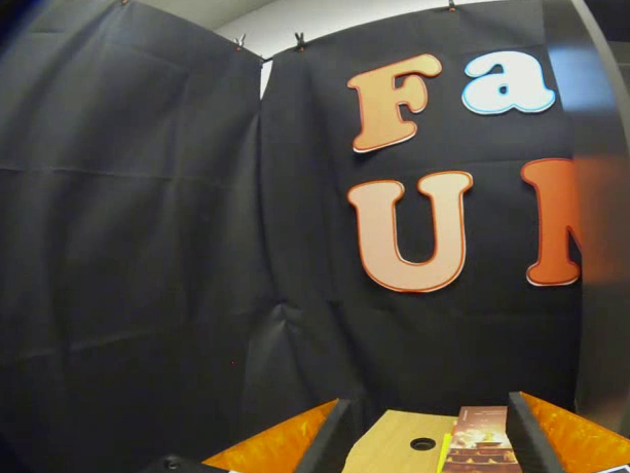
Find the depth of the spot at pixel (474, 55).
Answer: 27.4 inches.
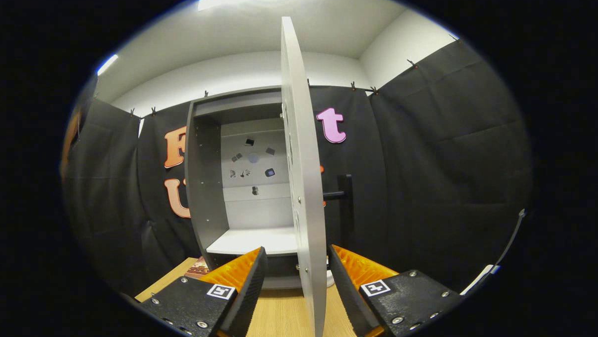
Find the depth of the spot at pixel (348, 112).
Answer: 16.3 inches.
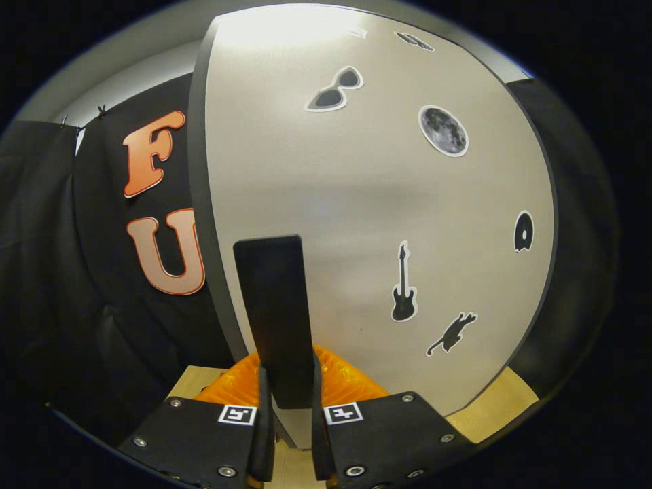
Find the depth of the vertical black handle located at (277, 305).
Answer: 3.7 inches.
